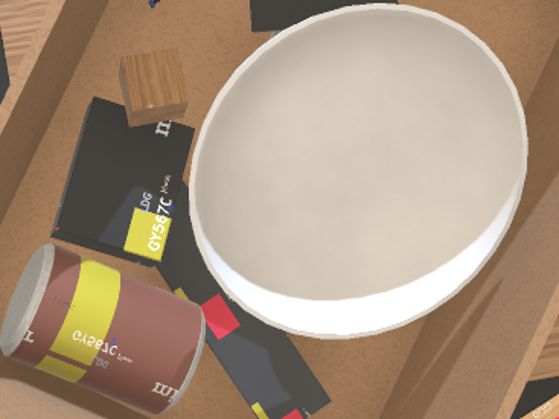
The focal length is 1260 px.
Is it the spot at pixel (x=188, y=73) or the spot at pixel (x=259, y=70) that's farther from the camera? the spot at pixel (x=188, y=73)
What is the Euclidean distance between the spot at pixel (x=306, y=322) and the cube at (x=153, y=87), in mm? 168 mm
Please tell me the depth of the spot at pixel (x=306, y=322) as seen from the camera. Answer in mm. 723 mm
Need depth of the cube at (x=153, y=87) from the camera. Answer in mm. 755 mm
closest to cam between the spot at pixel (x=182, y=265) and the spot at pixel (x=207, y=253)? the spot at pixel (x=207, y=253)
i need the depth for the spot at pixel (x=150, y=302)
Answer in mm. 763 mm
